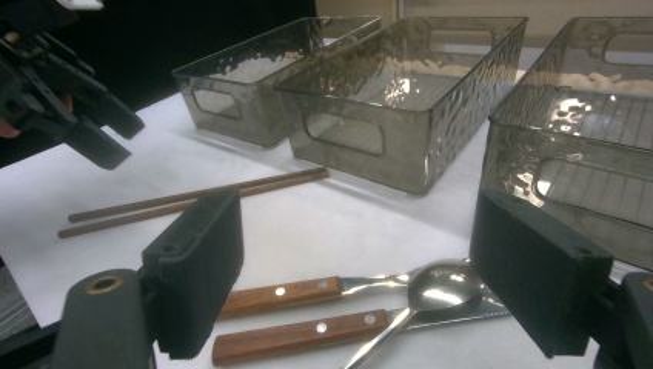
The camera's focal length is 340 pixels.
Which sits further from the lens, the spoon near 430,295 or pixel 438,37?

The farther one is pixel 438,37.

Pixel 367,236 is how far from the camera?

The depth is 25.0cm.

How far would I have to move to get from pixel 402,86 to the spoon near 430,295 in a straight line?

Roughly 32.2cm in a straight line.

quick check: pixel 501,232 or pixel 17,114 closer to cam?

Pixel 501,232 sits closer.

Is the distance from the camera to pixel 430,286 smaller than the distance from the camera to pixel 402,86? (Y/N)

Y

